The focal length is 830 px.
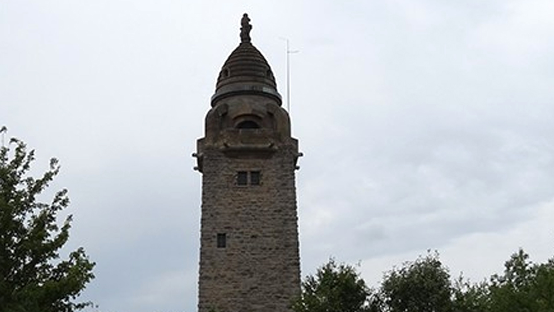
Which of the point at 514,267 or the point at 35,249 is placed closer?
the point at 35,249

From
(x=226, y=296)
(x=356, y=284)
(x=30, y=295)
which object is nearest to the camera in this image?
(x=30, y=295)

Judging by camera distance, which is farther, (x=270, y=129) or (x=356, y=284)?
(x=270, y=129)

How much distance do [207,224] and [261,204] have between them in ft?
7.22

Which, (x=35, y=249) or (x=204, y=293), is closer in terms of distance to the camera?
(x=35, y=249)

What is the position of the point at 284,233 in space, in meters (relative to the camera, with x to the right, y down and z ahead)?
(0.27, 2.89, 31.19)

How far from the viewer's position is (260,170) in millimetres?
32095

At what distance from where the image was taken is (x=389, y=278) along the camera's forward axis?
25.8 m

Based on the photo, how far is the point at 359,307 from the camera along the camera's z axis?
2516cm

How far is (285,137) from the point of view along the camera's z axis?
32641 mm

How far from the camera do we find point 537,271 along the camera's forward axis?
69.9ft

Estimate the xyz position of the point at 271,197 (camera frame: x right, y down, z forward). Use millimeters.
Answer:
(-211, 1586, 31699)

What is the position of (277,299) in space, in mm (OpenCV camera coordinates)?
(32, 5223, 30306)

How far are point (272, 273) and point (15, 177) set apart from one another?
17860 millimetres

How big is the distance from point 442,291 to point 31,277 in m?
15.5

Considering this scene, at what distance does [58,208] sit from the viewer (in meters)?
13.5

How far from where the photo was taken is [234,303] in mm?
30072

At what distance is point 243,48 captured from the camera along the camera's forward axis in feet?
115

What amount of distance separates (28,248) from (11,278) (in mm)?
553

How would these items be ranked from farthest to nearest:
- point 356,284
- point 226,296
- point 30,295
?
point 226,296 → point 356,284 → point 30,295

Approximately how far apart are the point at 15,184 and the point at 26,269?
1530 millimetres

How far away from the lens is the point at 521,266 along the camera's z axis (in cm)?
2719

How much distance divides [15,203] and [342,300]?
44.9 ft
